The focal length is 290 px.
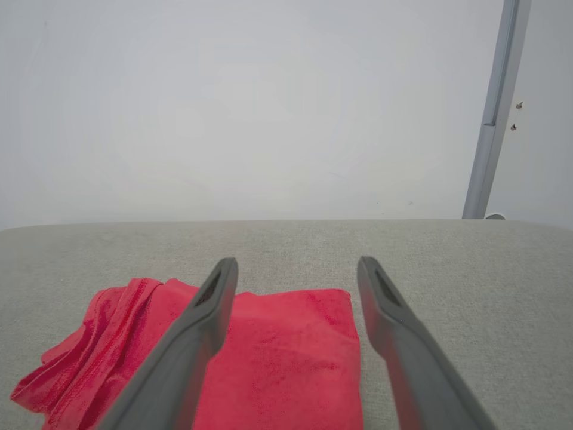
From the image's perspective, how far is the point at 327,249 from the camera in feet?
1.16

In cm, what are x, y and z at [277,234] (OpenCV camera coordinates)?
(-1.2, 2.6, 39.9)

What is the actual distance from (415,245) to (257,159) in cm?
35.8

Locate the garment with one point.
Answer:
(279, 358)

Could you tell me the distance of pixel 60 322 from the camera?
0.29 meters

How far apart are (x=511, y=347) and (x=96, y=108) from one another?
0.74 m

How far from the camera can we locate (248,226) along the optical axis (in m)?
0.43

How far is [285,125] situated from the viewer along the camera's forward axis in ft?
1.81

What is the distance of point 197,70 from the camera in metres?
0.52

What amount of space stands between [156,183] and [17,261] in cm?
28.9

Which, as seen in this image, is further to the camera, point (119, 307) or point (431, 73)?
point (431, 73)

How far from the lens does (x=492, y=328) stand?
230 millimetres

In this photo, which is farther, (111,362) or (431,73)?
(431,73)

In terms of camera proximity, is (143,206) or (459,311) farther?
(143,206)

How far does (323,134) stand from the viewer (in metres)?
0.55

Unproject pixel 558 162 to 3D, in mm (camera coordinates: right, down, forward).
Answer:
(500, -97, 514)

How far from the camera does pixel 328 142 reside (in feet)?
1.82

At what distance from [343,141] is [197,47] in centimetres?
30.7
